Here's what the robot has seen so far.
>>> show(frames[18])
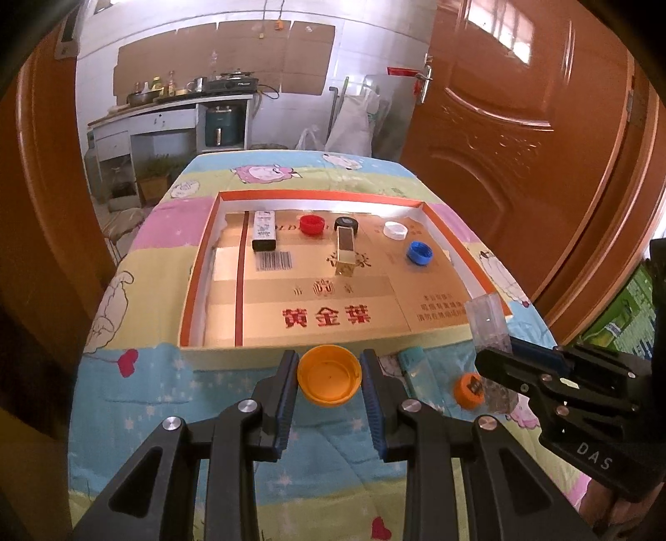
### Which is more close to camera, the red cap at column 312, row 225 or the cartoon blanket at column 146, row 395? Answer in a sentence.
It looks like the cartoon blanket is nearer.

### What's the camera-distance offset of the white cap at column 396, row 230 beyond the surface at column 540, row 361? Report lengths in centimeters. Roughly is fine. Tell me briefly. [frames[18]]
20 cm more distance.

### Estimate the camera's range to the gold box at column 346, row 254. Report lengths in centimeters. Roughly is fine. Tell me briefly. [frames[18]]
25 cm or so.

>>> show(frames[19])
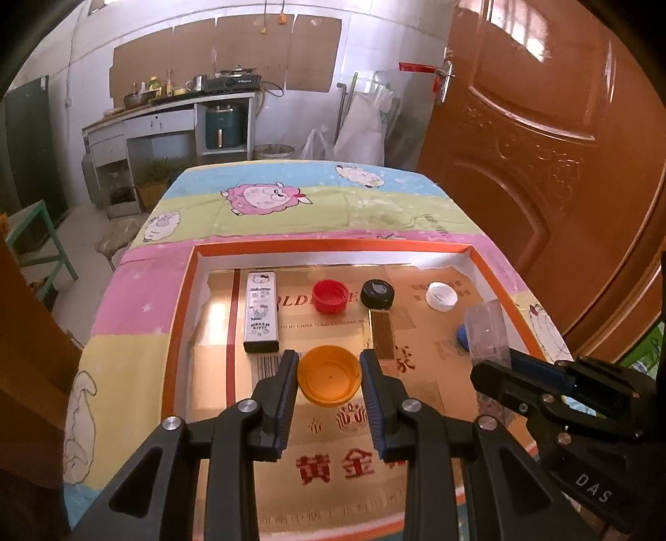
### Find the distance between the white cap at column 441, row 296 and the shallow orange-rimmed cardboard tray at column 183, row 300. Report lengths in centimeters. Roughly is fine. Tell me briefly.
roughly 22 cm

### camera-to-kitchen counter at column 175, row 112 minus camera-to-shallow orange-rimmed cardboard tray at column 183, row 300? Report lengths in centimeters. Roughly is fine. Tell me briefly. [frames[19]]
Something like 80 cm.

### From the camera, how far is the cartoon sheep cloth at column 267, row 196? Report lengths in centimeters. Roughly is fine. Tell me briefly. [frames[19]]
35 cm from the camera.

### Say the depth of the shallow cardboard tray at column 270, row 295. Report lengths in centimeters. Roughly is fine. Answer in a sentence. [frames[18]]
The shallow cardboard tray at column 270, row 295 sits about 22 cm away.

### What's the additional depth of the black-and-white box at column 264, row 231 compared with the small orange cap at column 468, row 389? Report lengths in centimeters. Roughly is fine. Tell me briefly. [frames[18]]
Close to 9 cm.

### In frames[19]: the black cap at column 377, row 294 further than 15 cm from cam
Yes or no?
Yes

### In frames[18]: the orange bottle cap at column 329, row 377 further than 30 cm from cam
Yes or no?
No

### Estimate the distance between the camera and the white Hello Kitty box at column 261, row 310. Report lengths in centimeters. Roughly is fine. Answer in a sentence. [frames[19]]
It's about 19 cm away.

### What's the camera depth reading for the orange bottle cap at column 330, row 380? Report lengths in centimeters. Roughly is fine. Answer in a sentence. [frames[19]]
The camera is 12 cm from the orange bottle cap at column 330, row 380.

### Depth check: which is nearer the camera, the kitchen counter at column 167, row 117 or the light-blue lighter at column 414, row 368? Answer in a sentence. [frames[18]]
It looks like the light-blue lighter is nearer.

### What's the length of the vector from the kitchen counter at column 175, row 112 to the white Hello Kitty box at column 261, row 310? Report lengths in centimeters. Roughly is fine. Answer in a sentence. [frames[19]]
It comes to 152 cm.

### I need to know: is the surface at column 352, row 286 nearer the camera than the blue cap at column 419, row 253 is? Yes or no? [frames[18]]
Yes

